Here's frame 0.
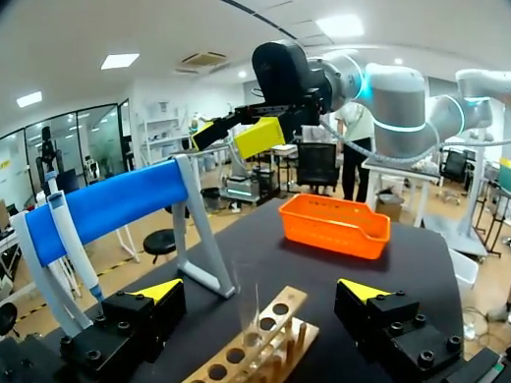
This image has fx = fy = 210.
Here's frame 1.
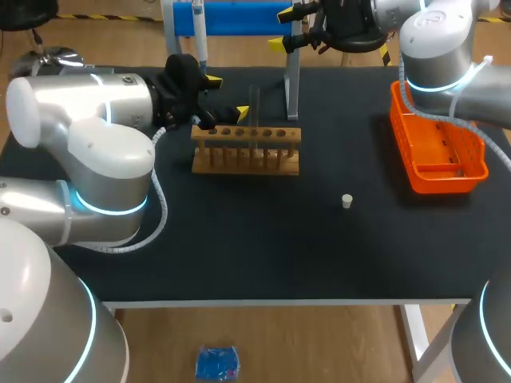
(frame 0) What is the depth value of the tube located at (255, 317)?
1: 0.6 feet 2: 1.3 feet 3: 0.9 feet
1
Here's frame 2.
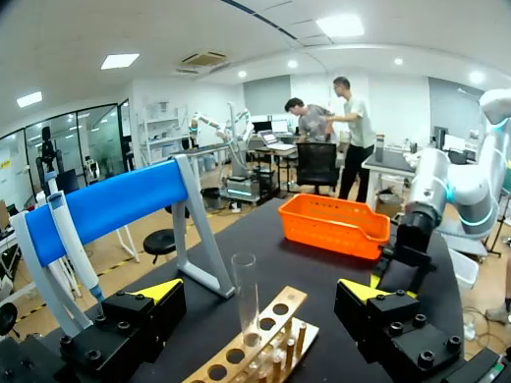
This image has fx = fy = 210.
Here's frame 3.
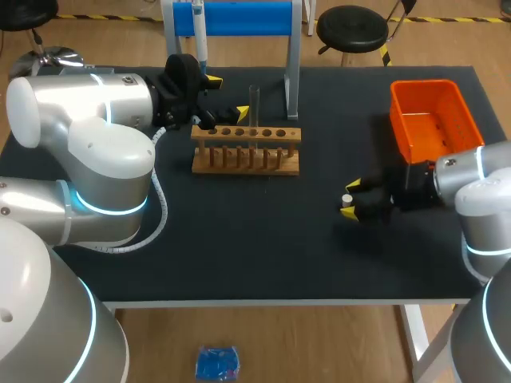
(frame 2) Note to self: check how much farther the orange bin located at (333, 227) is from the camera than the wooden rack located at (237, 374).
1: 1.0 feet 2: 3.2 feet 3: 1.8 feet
1
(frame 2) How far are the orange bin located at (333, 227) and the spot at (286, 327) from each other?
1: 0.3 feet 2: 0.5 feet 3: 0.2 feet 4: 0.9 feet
4
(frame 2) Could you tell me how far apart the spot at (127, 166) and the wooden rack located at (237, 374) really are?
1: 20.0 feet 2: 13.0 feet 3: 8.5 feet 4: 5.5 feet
1
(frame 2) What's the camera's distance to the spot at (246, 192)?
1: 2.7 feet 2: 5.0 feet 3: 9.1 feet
3
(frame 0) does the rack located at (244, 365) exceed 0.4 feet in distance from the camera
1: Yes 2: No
1
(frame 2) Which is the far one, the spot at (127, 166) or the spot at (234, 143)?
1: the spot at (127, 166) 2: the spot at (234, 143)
1
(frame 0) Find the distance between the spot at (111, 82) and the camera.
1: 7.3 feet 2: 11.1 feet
2
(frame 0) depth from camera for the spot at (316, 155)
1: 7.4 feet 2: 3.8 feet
1
